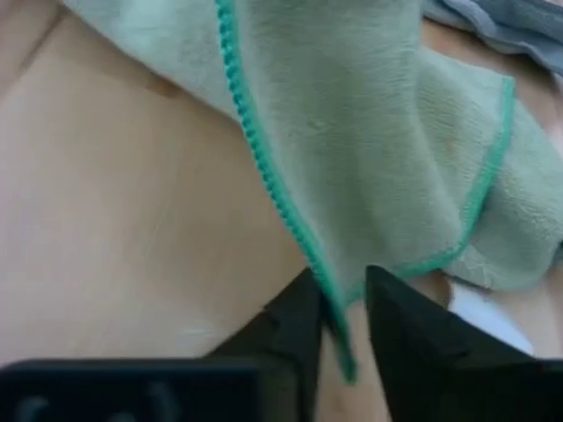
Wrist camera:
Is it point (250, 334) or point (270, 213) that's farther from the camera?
point (270, 213)
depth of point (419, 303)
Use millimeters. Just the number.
77
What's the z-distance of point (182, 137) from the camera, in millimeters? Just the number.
142
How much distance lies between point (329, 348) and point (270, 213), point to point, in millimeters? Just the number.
51
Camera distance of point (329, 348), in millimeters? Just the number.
119
